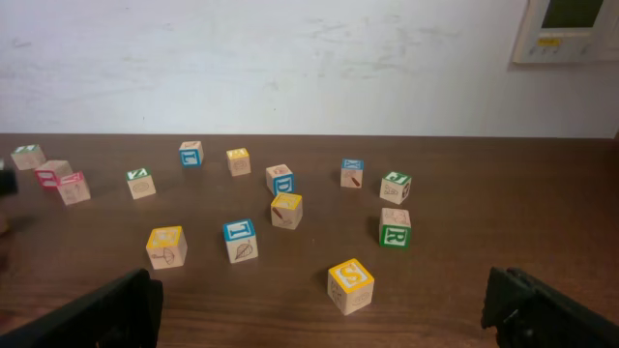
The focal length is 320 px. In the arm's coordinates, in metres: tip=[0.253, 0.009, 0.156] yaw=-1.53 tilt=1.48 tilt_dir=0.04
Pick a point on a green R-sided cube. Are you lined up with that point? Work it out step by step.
Green R-sided cube: at (394, 231)
Spot straight below the gripper: below the picture
Error right in the picture ~ 0.089 m
Error up in the picture ~ 0.197 m
Picture right, in the arm's axes = (cos(yaw), sin(yaw)) = (cos(-1.53), sin(-1.53)) = (0.041, -0.999)
Picture up, in the arm's axes = (-sin(yaw), cos(yaw)) = (0.999, 0.041)
Move = error right * picture right + error up * picture up = 0.089 * (0.041, -0.999) + 0.197 * (0.999, 0.041) = (0.200, -0.081) m
Goal = tip + move = (0.253, 0.009) + (0.200, -0.081) = (0.453, -0.072) m
Distance to move = sqrt(0.200**2 + (-0.081)**2) = 0.216 m
Lined up (within 0.02 m)? 0.216 >= 0.02, so no
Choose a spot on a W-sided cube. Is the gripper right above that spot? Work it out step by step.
W-sided cube: at (397, 180)
Spot straight below the gripper: below the picture
Error right in the picture ~ 0.113 m
Error up in the picture ~ 0.289 m
Picture right, in the arm's axes = (cos(yaw), sin(yaw)) = (cos(-1.53), sin(-1.53)) = (0.041, -0.999)
Picture up, in the arm's axes = (-sin(yaw), cos(yaw)) = (0.999, 0.041)
Move = error right * picture right + error up * picture up = 0.113 * (0.041, -0.999) + 0.289 * (0.999, 0.041) = (0.293, -0.101) m
Goal = tip + move = (0.253, 0.009) + (0.293, -0.101) = (0.546, -0.092) m
Distance to move = sqrt(0.293**2 + (-0.101)**2) = 0.310 m
Lined up (within 0.02 m)? 0.310 >= 0.02, so no
